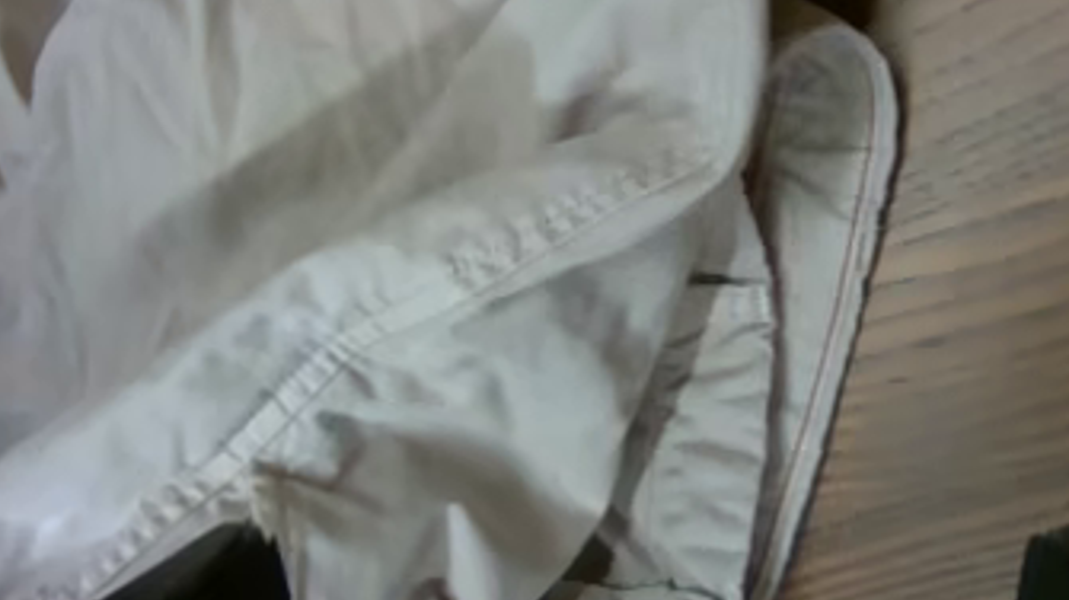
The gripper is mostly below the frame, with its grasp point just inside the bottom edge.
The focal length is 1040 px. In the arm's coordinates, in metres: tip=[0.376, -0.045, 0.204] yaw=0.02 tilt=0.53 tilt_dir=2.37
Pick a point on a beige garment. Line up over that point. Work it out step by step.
Beige garment: at (263, 126)
Spot straight below the gripper: (942, 285)
Offset right in the image ≈ -0.209 m
Offset up in the image ≈ 0.044 m
Image right, in the arm's axes = (cos(yaw), sin(yaw)) = (cos(0.02), sin(0.02)) = (1.000, 0.020)
Image up, in the arm's axes = (-sin(yaw), cos(yaw)) = (-0.020, 1.000)
Move = offset right × image right + offset up × image up = -0.209 × (1.000, 0.020) + 0.044 × (-0.020, 1.000) = (-0.210, 0.040) m
New position = tip + move = (0.376, -0.045) + (-0.210, 0.040) = (0.166, -0.005) m
Distance to move = √((-0.210)² + 0.040²) = 0.214 m
Lined up already (within 0.02 m)? 0.214 ≥ 0.02, so no
